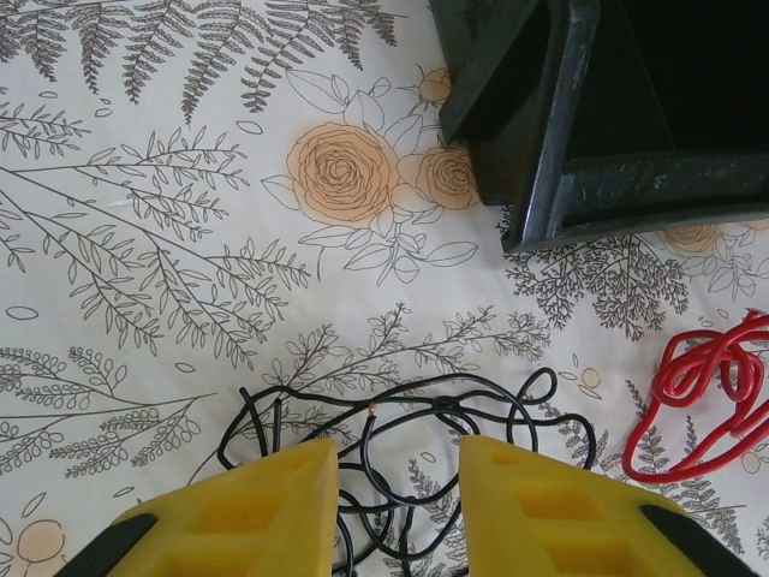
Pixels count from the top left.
1. Self-check: in my camera frame, up or down to aim at the black bin at pixel x=601, y=108?
A: up
B: down
A
2. Left or right of the claw is the black bin at pixel x=601, y=108?
A: left
B: right
B
3. how far till the fingertips are even with the black bin at pixel x=601, y=108
A: 22.1 cm
B: 14.7 cm
B
